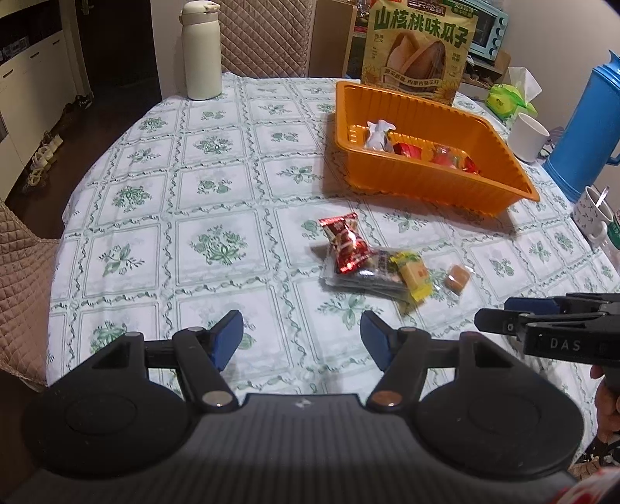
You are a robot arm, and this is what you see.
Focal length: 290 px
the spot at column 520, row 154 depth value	46.1 centimeters
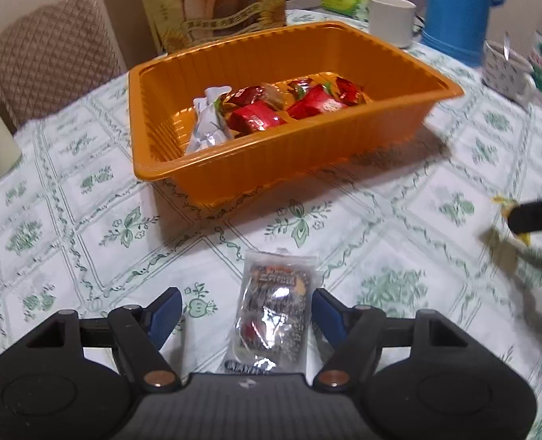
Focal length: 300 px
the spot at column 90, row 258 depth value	20.3 centimeters
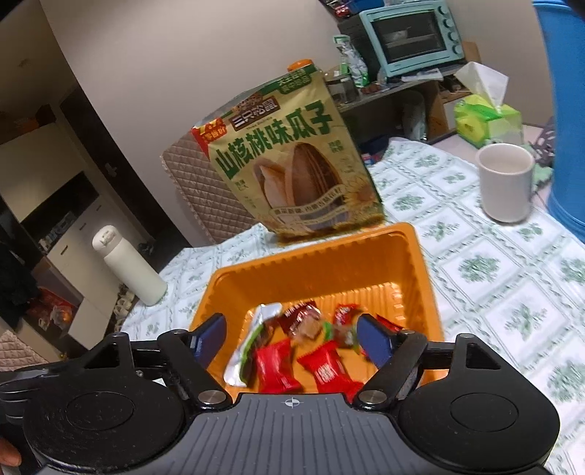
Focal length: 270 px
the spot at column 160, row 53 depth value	87.8 centimeters
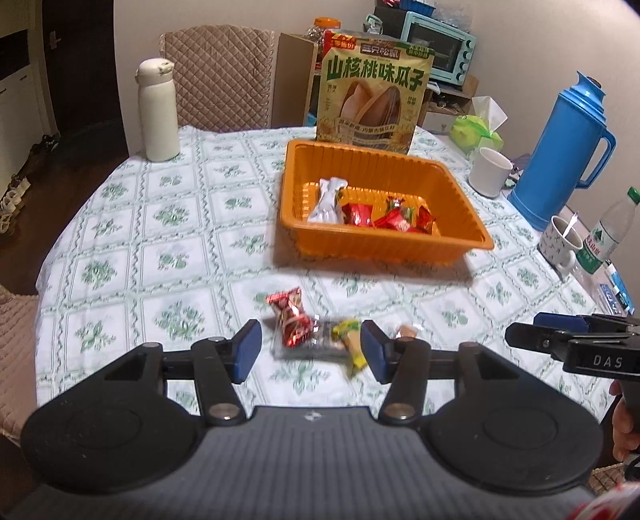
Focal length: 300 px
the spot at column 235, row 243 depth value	36.8 centimeters
